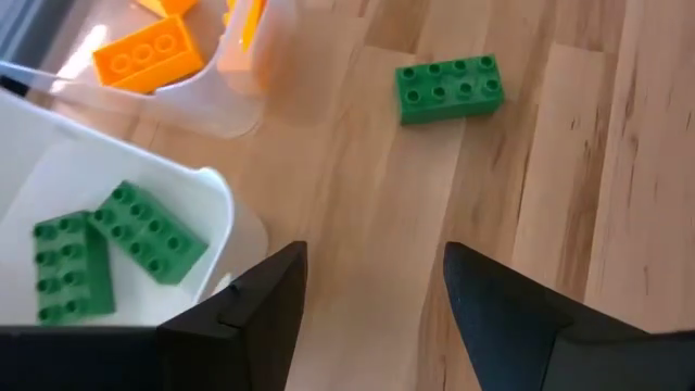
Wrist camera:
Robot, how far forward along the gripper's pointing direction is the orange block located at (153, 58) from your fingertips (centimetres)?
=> ~15.8 centimetres
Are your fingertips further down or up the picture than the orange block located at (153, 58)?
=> Down
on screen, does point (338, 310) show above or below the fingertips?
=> Below
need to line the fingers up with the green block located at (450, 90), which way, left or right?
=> Right
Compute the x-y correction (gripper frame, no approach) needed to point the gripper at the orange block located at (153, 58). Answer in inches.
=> Left by 5.7 inches / up by 2.5 inches
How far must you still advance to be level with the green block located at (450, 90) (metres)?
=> ~0.132 metres
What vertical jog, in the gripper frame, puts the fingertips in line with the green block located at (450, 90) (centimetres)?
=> Up by 4.4 centimetres
